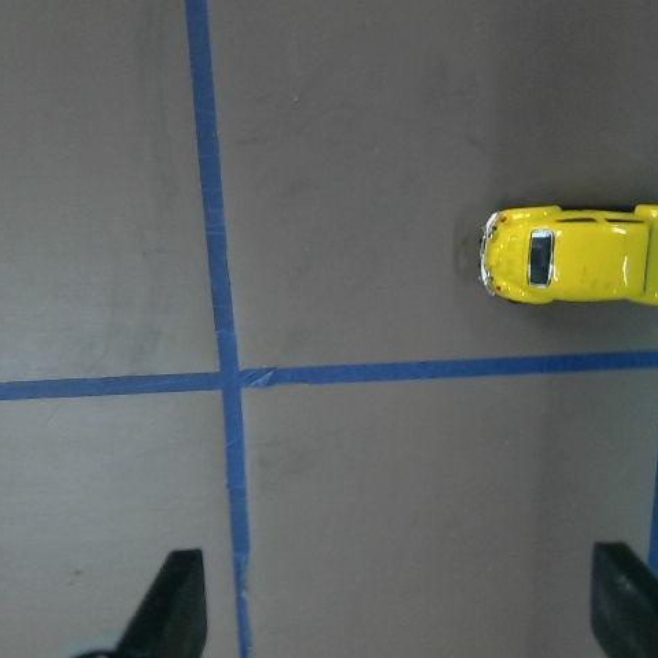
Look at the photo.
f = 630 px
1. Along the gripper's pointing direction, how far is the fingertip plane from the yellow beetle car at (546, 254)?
14.1cm more.
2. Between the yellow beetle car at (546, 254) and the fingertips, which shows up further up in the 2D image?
The yellow beetle car at (546, 254) is further up in the 2D image.
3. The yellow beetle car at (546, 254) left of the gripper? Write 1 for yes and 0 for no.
0
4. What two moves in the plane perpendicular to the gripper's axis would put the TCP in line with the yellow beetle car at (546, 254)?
Shift 8.0cm to the right and 8.1cm up.
